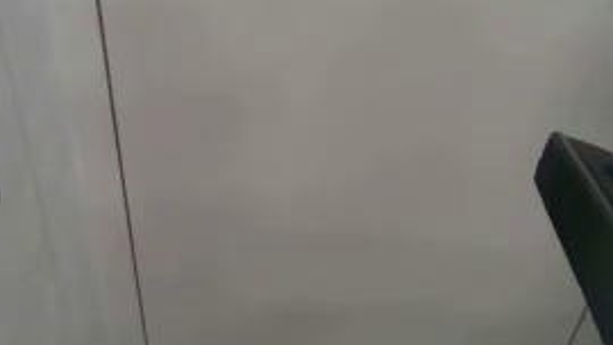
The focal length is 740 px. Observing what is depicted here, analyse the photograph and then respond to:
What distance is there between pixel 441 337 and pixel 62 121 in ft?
1.345

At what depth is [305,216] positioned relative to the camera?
594mm

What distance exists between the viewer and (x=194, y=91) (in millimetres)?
509

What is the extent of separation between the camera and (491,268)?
2.135 feet

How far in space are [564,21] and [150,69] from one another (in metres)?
0.272

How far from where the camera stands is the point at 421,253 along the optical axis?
2.073 ft

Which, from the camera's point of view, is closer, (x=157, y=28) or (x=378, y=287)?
(x=157, y=28)

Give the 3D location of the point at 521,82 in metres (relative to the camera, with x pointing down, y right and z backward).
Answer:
(-0.061, 0.145, -0.531)

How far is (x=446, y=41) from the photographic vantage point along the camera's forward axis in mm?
506

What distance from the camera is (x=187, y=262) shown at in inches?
24.18

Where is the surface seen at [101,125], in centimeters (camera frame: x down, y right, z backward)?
(-3.4, -14.8, -51.8)

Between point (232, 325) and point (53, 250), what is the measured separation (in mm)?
238

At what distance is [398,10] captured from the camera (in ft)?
1.599

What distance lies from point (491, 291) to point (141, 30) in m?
0.386

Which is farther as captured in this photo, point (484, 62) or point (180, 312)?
point (180, 312)

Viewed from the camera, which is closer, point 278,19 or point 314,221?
point 278,19

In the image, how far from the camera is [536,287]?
67.0 cm

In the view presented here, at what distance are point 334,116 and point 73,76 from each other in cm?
18.4

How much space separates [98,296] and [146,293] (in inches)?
1.65

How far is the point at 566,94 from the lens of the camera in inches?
21.33

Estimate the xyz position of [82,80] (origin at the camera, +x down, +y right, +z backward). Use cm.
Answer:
(-6.3, -15.3, -49.3)
